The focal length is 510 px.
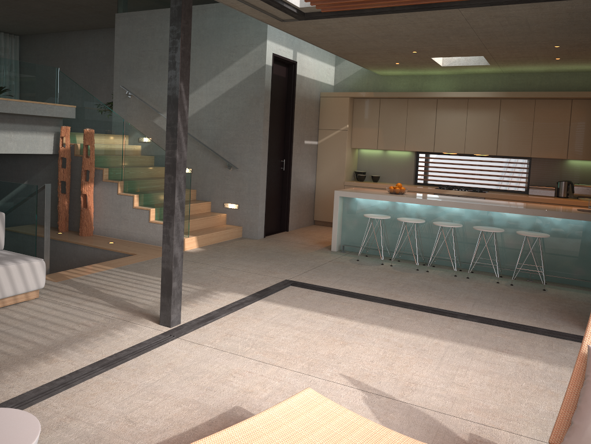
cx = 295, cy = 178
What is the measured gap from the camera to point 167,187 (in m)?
4.12

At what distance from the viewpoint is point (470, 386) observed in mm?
3432

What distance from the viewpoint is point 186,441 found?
8.65ft

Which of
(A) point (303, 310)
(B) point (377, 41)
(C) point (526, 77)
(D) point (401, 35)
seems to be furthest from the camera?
(C) point (526, 77)

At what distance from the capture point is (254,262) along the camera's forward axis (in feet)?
21.7

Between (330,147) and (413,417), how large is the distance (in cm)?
703

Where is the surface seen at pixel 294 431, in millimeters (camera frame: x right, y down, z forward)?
(-4, 1136, 2299)

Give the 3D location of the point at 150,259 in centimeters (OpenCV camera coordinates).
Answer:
(-184, 102, 647)

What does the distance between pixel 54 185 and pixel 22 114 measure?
4.82 ft

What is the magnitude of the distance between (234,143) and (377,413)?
5.83 meters

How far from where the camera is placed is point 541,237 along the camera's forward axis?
640cm

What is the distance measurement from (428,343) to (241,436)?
2349mm

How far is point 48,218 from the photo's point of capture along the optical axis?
561 centimetres

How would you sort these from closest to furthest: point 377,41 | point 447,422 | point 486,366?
1. point 447,422
2. point 486,366
3. point 377,41

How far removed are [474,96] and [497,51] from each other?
5.11 ft

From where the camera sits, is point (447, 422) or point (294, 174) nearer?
point (447, 422)

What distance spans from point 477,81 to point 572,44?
8.93 ft

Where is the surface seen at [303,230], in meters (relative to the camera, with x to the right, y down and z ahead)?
(0.14, 0.93, 9.27)

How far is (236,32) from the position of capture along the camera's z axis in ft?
27.0

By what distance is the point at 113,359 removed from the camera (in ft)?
11.5

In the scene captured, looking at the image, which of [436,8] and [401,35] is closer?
[436,8]

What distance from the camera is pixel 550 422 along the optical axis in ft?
9.89

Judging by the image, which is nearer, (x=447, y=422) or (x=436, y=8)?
(x=447, y=422)
